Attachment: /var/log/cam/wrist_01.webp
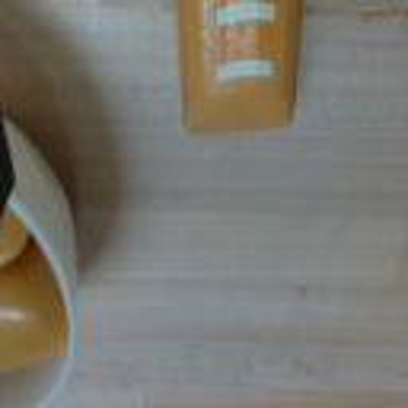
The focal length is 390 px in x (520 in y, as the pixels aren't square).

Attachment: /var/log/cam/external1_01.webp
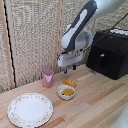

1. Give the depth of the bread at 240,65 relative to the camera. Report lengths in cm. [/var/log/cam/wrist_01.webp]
14.3 centimetres
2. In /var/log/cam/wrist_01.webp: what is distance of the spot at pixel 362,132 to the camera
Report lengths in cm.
18.2 centimetres
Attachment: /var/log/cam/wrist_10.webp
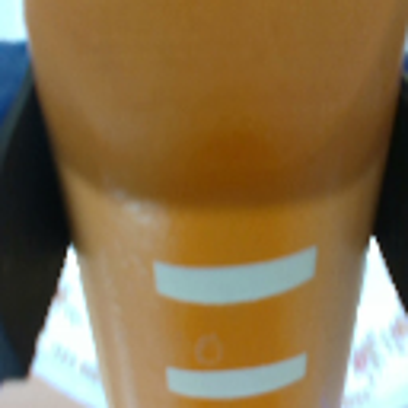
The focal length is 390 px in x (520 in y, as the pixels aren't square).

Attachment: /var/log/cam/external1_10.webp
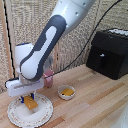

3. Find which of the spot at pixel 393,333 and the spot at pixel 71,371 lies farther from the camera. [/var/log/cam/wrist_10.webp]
the spot at pixel 71,371
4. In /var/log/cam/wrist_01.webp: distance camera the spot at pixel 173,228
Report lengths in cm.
20.5 centimetres
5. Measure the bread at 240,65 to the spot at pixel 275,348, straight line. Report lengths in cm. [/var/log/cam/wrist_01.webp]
15.1 centimetres
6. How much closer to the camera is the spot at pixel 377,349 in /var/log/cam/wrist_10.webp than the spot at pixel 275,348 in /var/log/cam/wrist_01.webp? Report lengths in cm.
7.0 centimetres
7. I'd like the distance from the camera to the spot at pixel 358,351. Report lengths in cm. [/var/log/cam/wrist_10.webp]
17.9 centimetres
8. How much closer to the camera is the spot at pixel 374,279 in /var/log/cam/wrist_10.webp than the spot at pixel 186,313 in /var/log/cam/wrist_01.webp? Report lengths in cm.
6.7 centimetres
